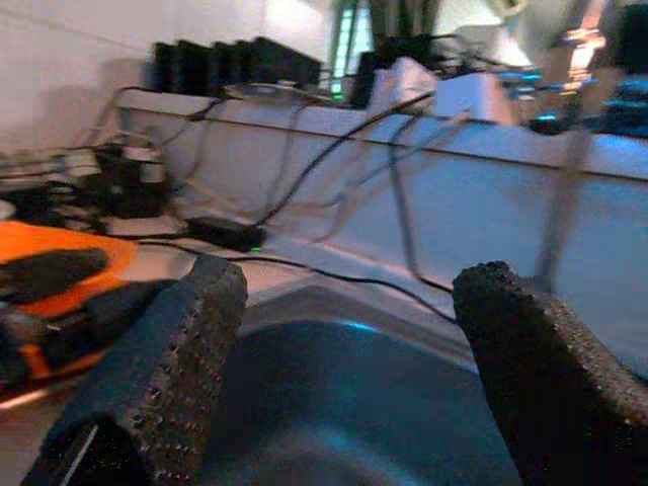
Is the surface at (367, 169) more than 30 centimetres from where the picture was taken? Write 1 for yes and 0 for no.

1

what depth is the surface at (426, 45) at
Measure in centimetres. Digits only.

52.3

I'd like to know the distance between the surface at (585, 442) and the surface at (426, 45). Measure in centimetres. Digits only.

54.8

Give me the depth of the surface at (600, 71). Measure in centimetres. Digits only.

19.5

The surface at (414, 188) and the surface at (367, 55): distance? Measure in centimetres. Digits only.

22.6

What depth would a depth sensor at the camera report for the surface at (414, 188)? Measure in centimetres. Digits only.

49.4

